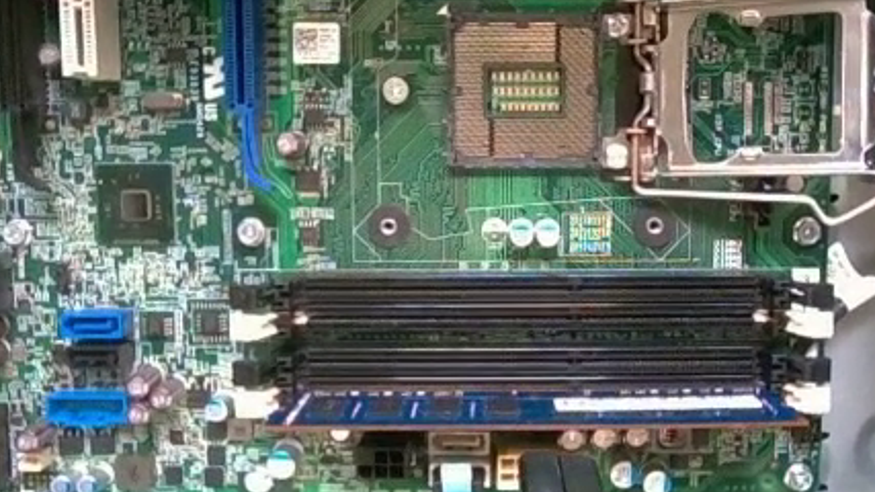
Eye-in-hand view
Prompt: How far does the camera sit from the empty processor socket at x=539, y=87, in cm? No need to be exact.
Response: around 22 cm

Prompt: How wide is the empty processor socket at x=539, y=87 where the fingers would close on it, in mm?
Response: around 39 mm

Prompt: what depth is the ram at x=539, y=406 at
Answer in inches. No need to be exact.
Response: around 8 in

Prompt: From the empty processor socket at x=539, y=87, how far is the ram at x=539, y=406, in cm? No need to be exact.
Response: around 9 cm

